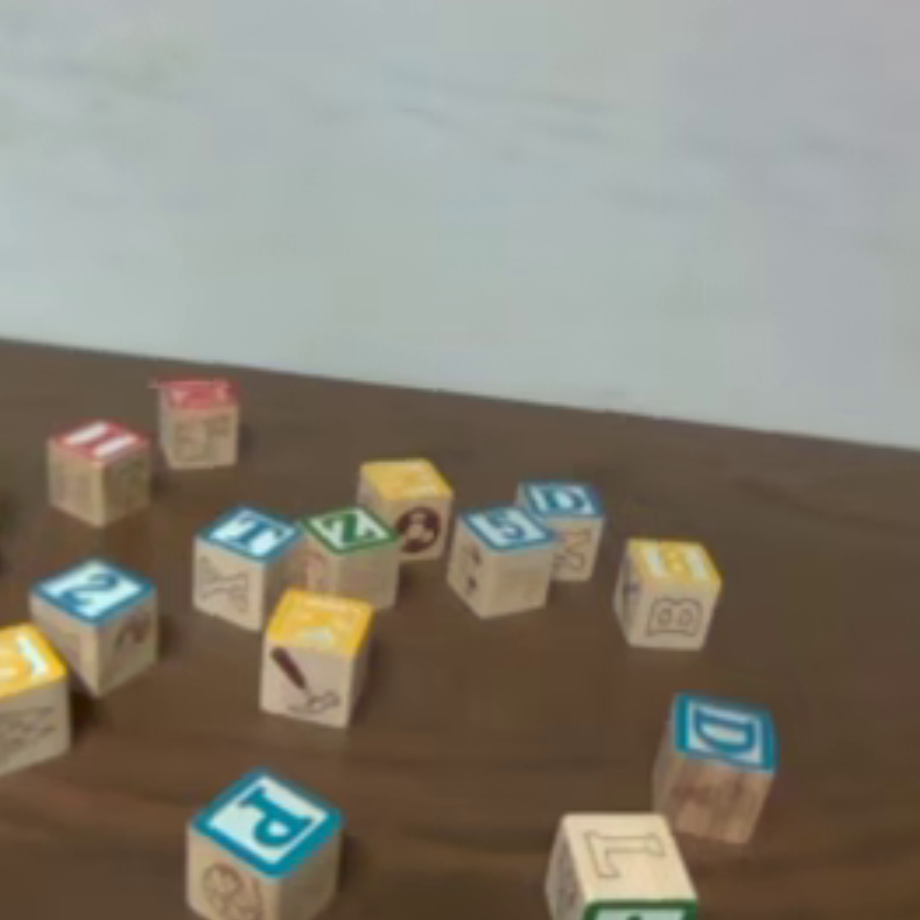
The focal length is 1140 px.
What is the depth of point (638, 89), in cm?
55.0
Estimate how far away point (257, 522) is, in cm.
42.4
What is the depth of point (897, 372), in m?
0.62
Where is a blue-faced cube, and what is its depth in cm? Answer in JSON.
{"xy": [271, 830], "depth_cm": 29.3}
